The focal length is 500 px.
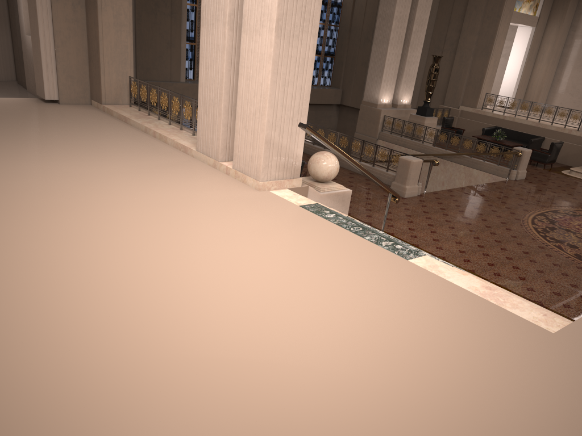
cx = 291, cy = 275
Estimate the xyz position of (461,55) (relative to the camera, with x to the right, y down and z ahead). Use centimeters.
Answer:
(652, -841, 1917)

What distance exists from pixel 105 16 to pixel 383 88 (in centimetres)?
960

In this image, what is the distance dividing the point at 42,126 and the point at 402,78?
1235 centimetres

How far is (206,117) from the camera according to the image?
749 cm

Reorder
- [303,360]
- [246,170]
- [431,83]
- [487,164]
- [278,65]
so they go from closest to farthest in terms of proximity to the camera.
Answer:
[303,360]
[278,65]
[246,170]
[487,164]
[431,83]

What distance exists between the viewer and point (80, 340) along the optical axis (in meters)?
3.33

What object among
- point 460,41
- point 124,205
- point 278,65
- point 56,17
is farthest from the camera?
point 460,41

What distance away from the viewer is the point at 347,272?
478 cm

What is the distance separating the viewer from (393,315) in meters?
4.13

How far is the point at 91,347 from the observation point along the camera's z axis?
129 inches

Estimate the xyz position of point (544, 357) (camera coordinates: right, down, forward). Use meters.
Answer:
(1.94, 0.63, 3.82)

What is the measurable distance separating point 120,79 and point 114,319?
8626mm

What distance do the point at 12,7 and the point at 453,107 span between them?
611 inches

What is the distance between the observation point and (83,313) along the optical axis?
3629 mm

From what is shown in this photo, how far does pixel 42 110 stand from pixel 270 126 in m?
5.91

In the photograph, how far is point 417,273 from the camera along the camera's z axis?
4950mm

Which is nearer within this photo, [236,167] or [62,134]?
[236,167]

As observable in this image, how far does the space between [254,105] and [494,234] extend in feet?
17.6

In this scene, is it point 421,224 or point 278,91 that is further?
point 421,224

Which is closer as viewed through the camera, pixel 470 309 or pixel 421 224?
pixel 470 309

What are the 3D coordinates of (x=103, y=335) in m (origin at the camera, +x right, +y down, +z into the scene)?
(-1.27, 0.41, 3.41)

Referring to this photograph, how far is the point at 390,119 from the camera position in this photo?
1662cm

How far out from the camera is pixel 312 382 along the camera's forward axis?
3.22m
